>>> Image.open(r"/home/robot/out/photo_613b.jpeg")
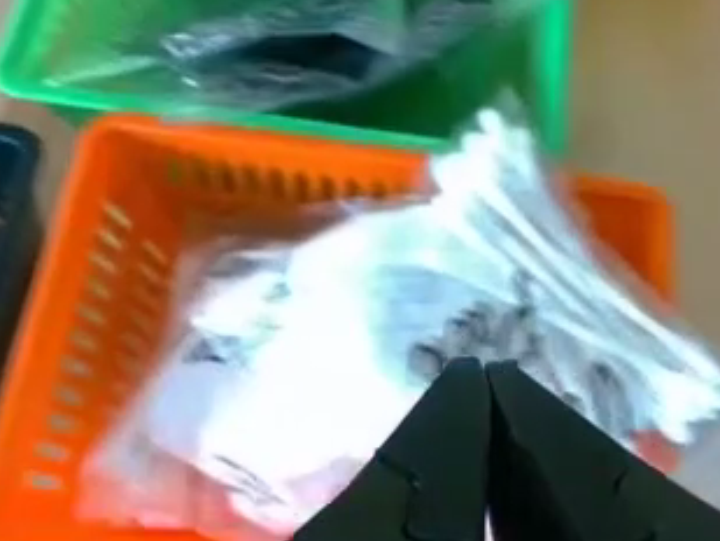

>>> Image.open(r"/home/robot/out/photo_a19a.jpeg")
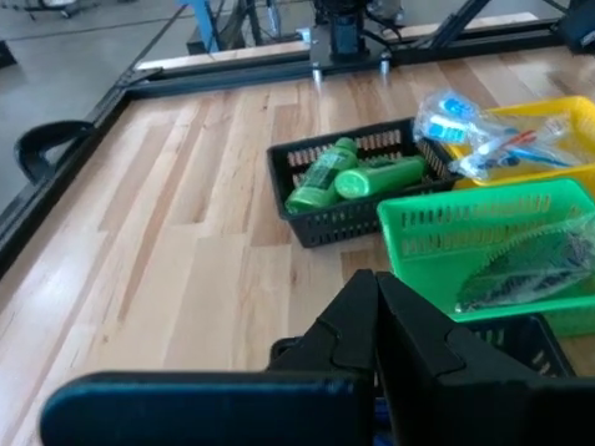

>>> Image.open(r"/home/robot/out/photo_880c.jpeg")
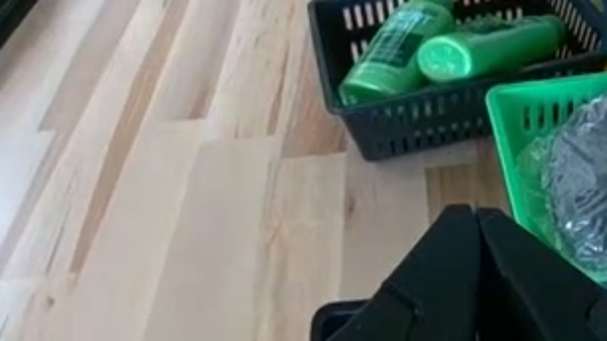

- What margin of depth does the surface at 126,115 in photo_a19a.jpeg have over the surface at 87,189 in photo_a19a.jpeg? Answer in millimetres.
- ~152 millimetres
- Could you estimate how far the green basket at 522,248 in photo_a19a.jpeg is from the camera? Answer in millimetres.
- ~268 millimetres
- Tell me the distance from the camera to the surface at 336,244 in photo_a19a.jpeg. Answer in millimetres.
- ~362 millimetres
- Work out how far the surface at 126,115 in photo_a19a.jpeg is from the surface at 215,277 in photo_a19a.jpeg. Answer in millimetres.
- ~414 millimetres
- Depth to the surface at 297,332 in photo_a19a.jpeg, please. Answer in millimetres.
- ~303 millimetres
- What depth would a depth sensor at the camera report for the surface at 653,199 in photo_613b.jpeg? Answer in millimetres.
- ~198 millimetres
